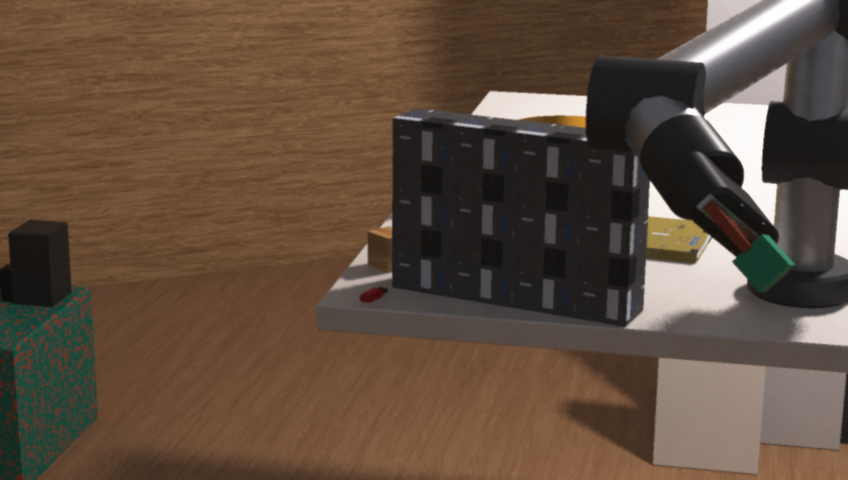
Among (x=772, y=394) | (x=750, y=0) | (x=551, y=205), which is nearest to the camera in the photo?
(x=551, y=205)

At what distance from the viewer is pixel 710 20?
328.9 cm

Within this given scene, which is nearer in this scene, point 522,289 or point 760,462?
point 522,289

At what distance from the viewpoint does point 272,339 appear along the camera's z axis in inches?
162.20

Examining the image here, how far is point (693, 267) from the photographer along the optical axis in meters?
1.919

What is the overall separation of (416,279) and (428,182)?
11.6cm

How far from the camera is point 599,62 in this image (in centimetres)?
152.0

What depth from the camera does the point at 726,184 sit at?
136.4 cm

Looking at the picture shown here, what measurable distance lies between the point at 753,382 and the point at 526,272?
168.5cm

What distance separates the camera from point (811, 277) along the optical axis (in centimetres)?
177.6

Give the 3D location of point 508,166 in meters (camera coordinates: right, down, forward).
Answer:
(0.090, -0.079, 1.733)

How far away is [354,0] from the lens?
4566 mm

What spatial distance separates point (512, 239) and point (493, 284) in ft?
0.193

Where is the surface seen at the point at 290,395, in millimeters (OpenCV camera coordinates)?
(-311, 362, 3771)

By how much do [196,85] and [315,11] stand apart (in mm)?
394

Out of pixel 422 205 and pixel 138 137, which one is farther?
pixel 138 137

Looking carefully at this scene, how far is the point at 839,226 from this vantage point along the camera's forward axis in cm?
208.6
